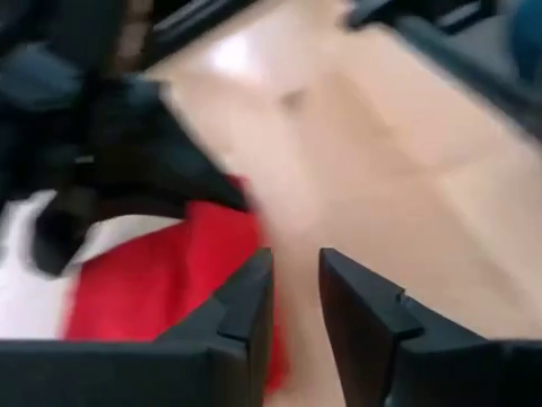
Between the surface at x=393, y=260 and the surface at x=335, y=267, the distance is 8.0 cm.
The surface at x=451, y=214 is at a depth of 16.3 cm.
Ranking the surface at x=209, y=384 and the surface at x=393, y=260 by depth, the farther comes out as the surface at x=393, y=260.
